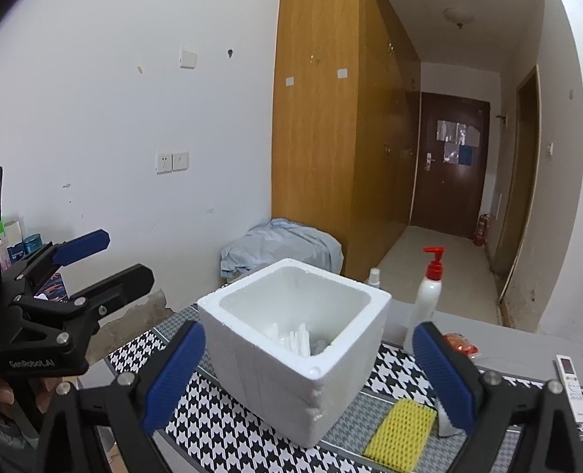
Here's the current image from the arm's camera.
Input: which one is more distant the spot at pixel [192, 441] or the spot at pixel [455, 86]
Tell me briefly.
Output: The spot at pixel [455, 86], I'd say.
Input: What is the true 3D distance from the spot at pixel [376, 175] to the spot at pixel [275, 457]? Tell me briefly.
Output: Approximately 1.84 metres.
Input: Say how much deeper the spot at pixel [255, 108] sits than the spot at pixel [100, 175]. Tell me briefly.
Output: About 0.63 metres.
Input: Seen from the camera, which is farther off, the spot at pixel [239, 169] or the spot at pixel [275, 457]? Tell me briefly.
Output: That would be the spot at pixel [239, 169].
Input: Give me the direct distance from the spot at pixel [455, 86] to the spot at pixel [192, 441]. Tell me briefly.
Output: Around 4.19 metres.
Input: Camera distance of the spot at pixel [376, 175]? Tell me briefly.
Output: Estimated at 1.80 metres.
